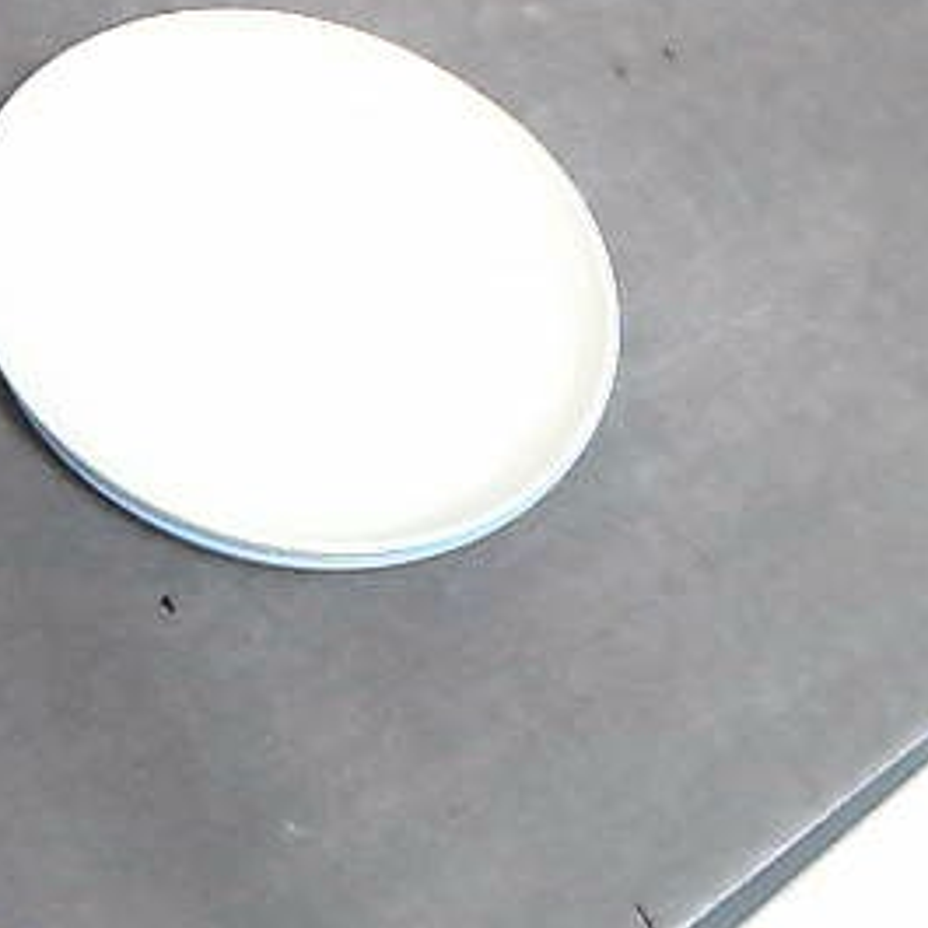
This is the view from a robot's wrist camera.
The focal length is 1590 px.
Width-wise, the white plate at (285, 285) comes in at 21.3 cm.
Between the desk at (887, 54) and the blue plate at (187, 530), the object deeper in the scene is the desk.
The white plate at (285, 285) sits 50.5 cm from the camera.
